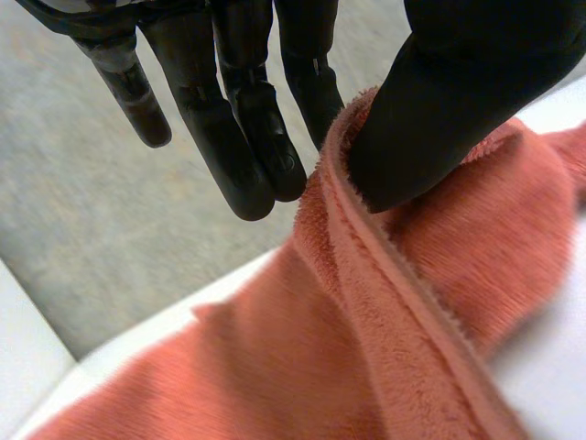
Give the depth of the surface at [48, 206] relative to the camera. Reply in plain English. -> Judging by eye, the surface at [48, 206] is 50.3 cm from the camera.
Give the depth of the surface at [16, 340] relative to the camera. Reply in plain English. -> Judging by eye, the surface at [16, 340] is 44.4 cm from the camera.
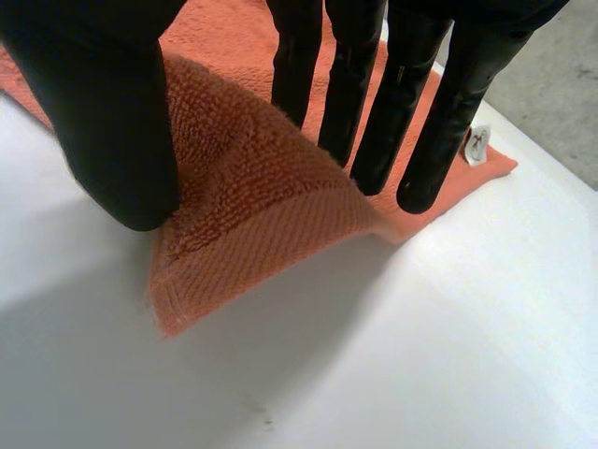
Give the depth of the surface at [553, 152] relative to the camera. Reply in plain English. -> Judging by eye, the surface at [553, 152] is 57.7 cm from the camera.
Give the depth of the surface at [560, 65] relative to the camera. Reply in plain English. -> Judging by eye, the surface at [560, 65] is 53.9 cm from the camera.
